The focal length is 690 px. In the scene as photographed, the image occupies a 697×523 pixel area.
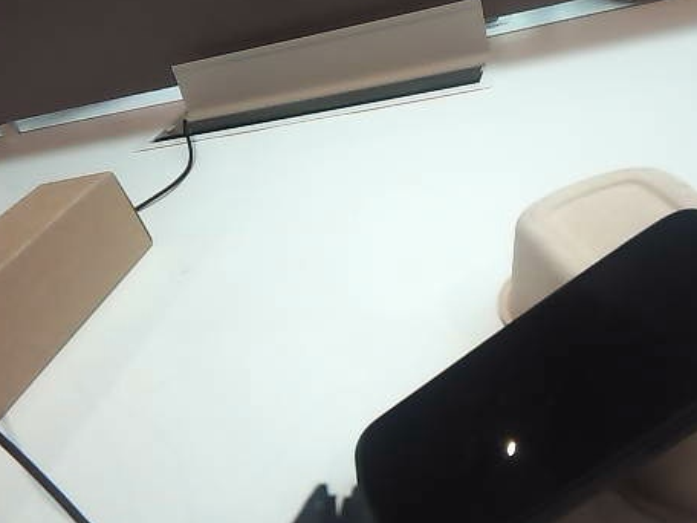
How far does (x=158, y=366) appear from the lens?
0.418 m

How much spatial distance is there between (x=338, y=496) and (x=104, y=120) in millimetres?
794

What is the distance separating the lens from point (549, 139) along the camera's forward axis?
20.01 inches

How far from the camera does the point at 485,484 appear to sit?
0.746ft

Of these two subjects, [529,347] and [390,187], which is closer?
[529,347]

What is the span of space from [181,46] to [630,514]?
776 mm

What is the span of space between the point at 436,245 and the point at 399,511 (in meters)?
0.216

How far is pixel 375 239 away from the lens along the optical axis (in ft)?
1.522

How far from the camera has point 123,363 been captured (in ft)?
1.417

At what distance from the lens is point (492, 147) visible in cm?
52.7

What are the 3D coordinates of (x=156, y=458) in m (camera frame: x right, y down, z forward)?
(-0.092, 0.095, 0.350)

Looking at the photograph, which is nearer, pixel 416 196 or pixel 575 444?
pixel 575 444

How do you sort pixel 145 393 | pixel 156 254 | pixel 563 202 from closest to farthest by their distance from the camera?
pixel 563 202 < pixel 145 393 < pixel 156 254

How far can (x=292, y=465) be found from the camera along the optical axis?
0.316 m

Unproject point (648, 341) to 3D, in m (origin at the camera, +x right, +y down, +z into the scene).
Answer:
(0.098, 0.026, 0.220)

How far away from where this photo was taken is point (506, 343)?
260mm

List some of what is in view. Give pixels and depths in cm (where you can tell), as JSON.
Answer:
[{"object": "phone", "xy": [596, 393], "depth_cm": 22.1}, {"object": "white bench", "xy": [366, 292], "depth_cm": 41.4}, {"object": "charging cable", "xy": [17, 451]}]

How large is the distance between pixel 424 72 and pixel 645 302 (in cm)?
54.8
